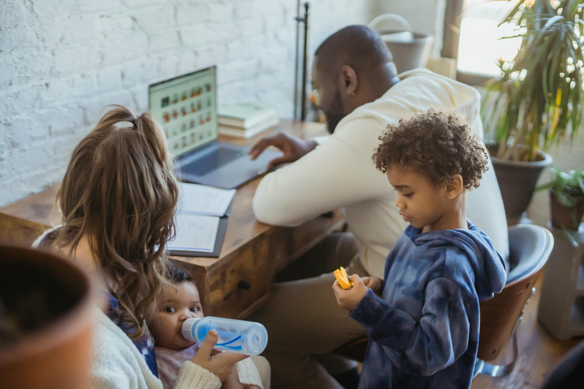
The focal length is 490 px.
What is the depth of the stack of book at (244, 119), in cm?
197.9
